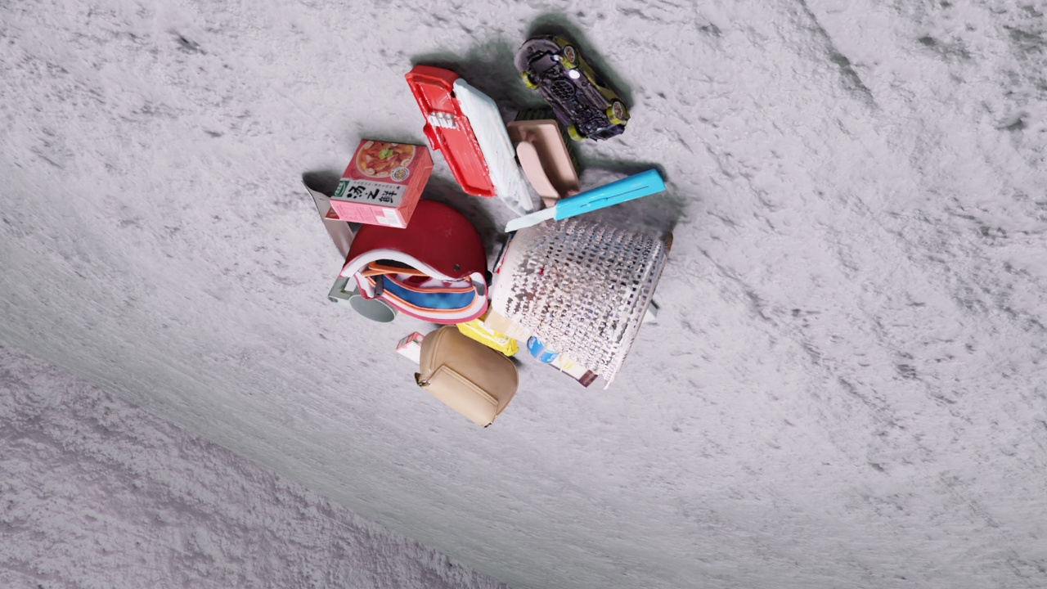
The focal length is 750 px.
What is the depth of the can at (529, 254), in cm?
113.2
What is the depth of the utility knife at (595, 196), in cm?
93.6
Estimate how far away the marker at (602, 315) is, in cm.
119.8
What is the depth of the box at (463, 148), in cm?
92.6
